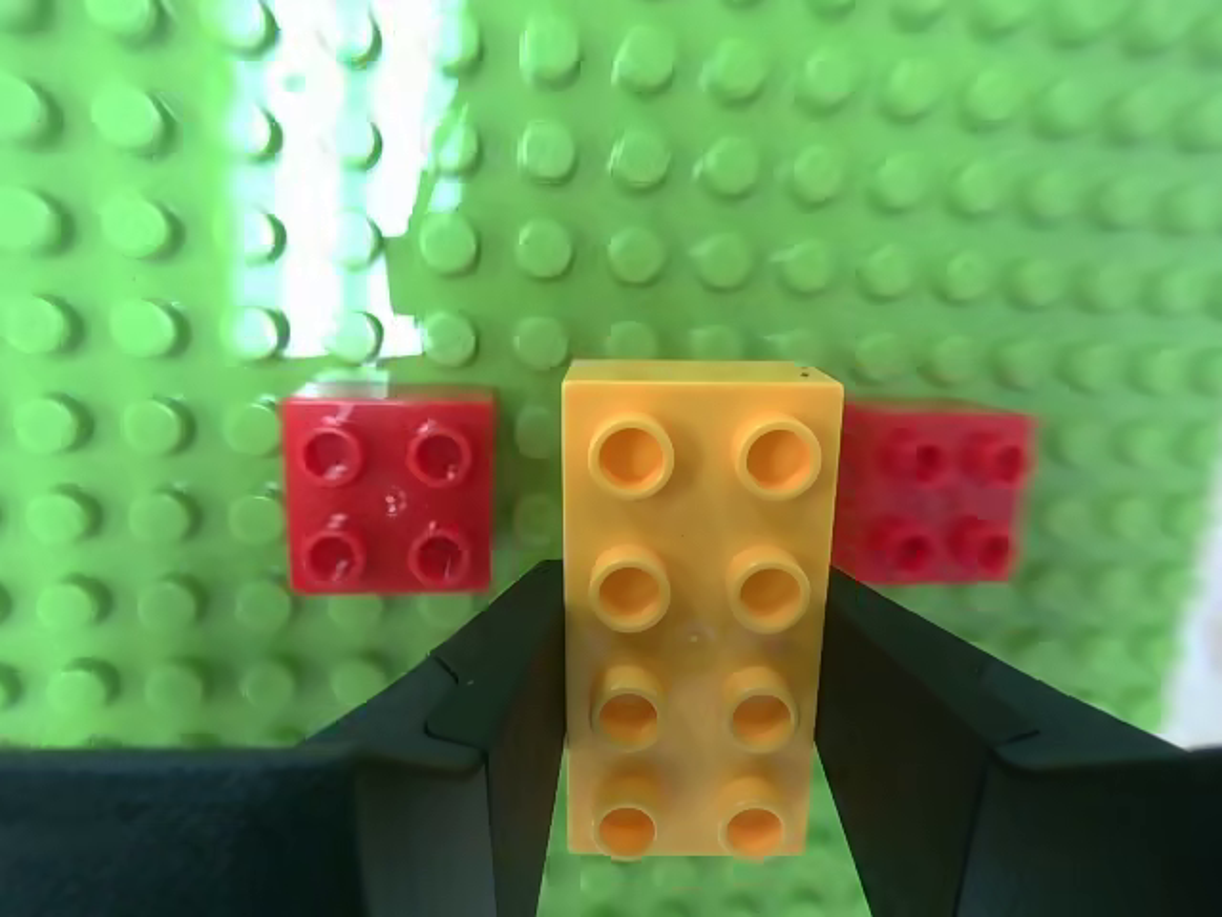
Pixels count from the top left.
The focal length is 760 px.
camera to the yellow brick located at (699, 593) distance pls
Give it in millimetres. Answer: about 94 mm
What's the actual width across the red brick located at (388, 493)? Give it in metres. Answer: about 0.032 m
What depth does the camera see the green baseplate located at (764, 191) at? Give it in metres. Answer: about 0.138 m
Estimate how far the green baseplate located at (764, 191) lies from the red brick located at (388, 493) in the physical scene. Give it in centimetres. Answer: about 8.6 cm
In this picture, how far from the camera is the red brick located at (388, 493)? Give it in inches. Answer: about 4.8 in
